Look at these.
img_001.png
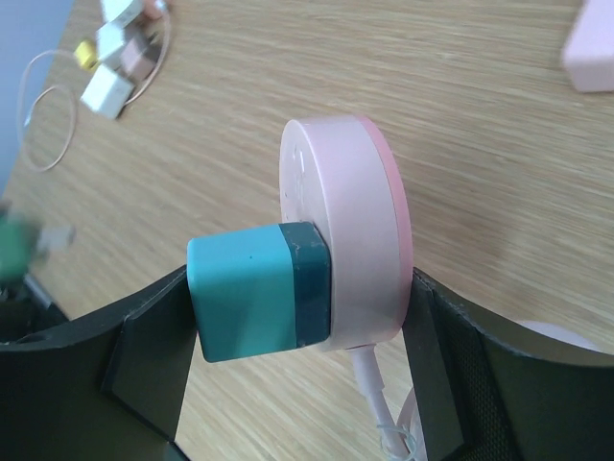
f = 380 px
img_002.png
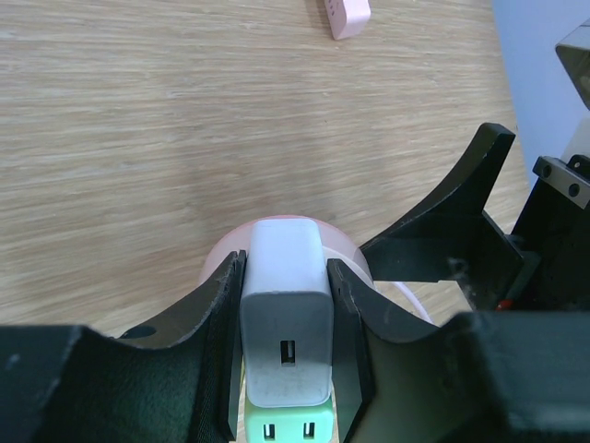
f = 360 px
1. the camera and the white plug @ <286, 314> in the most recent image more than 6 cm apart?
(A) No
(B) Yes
(B)
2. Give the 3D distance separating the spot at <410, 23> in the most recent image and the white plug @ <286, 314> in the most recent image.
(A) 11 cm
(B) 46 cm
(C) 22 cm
(B)
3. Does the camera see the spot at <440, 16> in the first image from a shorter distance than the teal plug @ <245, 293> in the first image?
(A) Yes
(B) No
(B)
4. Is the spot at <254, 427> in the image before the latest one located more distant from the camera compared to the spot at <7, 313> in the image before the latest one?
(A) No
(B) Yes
(A)
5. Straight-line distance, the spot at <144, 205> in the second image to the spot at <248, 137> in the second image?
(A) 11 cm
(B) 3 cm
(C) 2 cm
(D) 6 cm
(A)
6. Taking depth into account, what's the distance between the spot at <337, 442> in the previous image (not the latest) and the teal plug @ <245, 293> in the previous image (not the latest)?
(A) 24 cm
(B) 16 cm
(A)
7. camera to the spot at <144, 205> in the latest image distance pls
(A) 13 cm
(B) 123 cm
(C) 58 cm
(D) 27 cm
(D)
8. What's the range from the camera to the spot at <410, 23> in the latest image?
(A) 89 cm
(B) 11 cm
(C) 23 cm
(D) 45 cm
(D)
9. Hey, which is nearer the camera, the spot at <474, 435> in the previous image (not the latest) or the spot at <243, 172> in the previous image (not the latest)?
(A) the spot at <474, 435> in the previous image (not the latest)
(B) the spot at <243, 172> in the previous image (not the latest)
(A)
